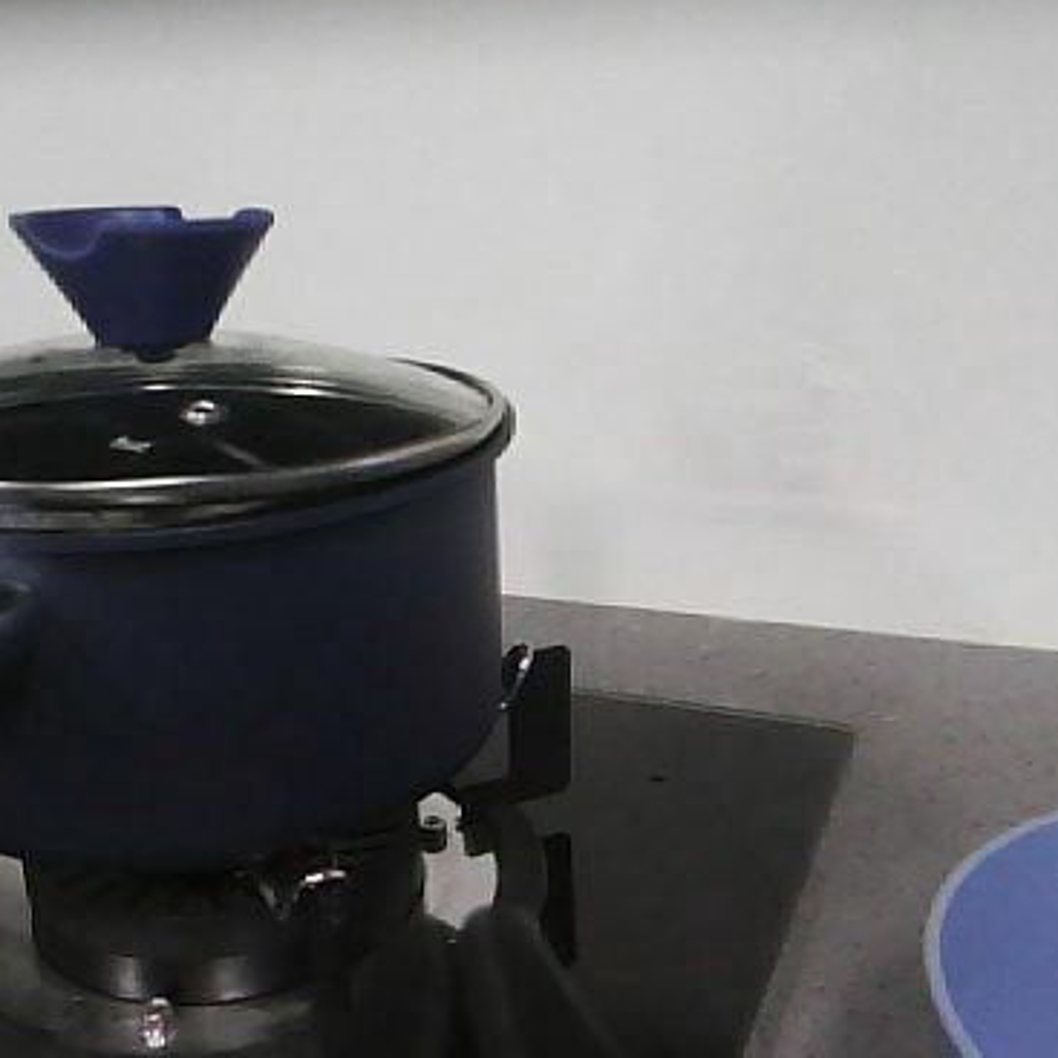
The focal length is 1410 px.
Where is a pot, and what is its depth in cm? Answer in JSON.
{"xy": [171, 621], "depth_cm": 29.0}
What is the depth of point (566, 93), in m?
0.567
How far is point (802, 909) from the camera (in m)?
0.410
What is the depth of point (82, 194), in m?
0.665
